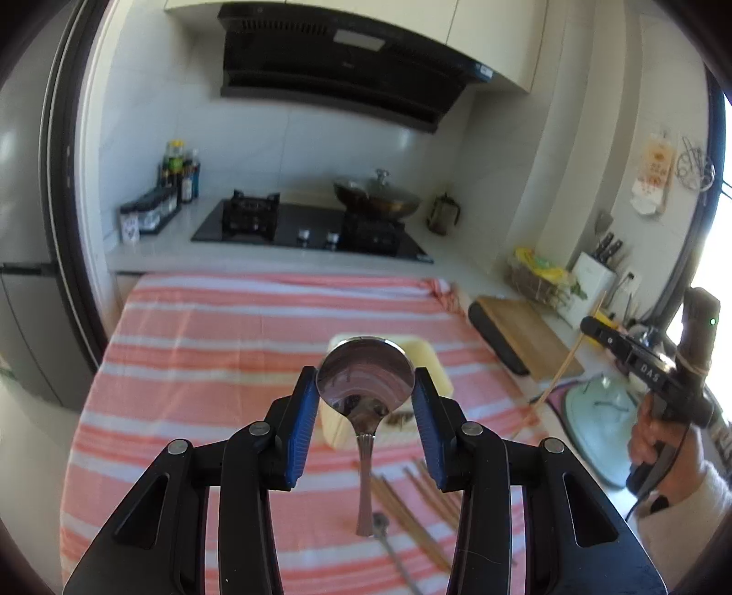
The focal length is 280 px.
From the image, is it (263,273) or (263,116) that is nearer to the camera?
(263,273)

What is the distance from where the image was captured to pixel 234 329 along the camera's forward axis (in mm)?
526

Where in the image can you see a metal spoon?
(365, 380)

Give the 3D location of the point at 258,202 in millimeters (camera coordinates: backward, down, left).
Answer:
(-881, -344, 361)

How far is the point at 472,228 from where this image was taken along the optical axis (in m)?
1.09

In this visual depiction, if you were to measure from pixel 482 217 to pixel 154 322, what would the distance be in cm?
113.8

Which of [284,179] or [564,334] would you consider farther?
[284,179]

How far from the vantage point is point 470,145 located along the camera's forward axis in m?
1.08

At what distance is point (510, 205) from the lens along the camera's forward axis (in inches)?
34.80

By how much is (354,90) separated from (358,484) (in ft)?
3.76

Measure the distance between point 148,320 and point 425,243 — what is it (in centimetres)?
96.3

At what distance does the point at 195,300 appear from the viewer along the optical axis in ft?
1.83

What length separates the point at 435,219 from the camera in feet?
4.08

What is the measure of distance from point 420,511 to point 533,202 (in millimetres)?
1001

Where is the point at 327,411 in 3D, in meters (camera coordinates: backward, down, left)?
(-0.382, 0.156, 0.052)

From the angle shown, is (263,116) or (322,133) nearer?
(263,116)

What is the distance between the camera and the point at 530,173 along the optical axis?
0.78m

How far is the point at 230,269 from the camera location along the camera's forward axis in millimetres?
642
